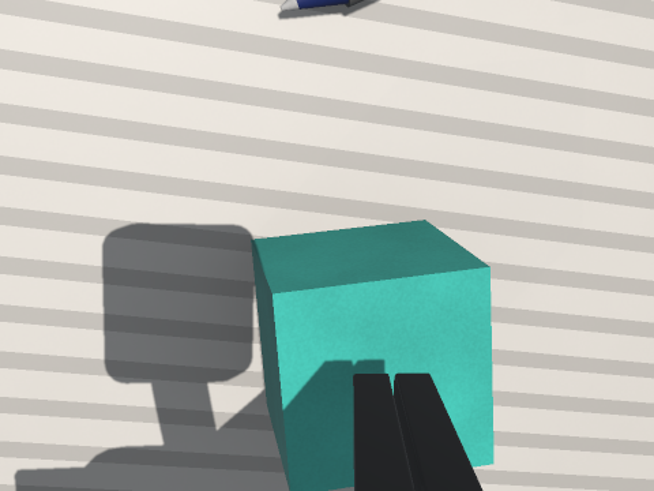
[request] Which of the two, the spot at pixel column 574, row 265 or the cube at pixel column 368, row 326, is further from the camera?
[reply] the spot at pixel column 574, row 265
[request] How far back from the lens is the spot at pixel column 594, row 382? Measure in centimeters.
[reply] 25.6 centimeters
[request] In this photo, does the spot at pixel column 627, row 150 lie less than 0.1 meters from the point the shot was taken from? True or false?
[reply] false
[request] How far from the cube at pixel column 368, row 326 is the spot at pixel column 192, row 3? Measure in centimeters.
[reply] 9.3 centimeters
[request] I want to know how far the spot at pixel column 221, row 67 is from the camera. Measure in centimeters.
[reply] 21.2 centimeters
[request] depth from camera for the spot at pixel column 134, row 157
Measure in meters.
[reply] 0.214 meters
